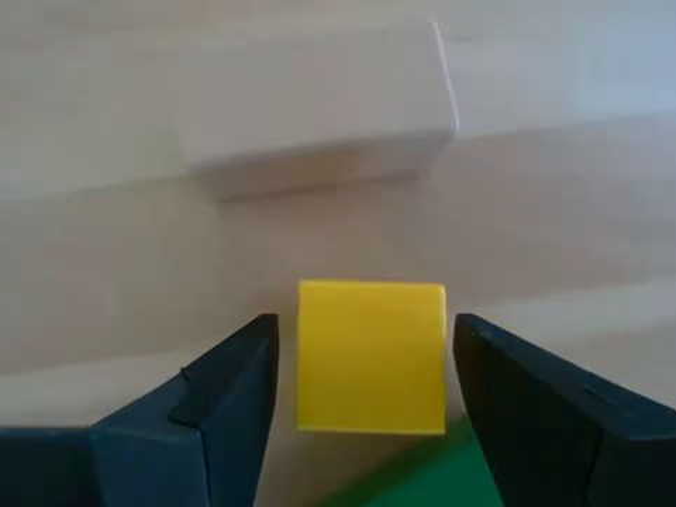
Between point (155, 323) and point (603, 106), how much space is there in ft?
0.462

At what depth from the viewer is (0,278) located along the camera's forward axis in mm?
111

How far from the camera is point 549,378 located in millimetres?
72

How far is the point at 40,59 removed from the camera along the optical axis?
12.0 centimetres

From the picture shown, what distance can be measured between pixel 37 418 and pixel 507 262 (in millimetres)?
128

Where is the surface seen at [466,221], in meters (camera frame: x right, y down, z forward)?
(0.035, -0.009, 0.127)

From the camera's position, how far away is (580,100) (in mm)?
137

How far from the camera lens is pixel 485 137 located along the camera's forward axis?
5.19 inches

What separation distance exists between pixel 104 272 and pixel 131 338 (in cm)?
1.8

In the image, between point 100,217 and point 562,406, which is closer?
point 562,406

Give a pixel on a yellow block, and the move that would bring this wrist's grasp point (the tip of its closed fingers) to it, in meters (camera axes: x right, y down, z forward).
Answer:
(371, 355), offset (0.001, 0.001, -0.016)

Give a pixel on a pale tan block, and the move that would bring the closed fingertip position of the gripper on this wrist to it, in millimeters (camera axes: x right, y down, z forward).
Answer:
[314, 120], offset (-11, -50, -9)

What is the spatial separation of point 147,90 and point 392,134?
0.070 metres

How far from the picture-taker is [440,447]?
11.3cm

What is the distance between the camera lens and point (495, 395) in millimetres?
80

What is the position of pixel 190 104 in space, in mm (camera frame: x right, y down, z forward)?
(-32, -32, 98)

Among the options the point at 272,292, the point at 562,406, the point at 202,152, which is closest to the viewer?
the point at 562,406

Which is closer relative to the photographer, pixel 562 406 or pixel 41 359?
pixel 562 406

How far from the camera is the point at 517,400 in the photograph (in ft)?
0.241
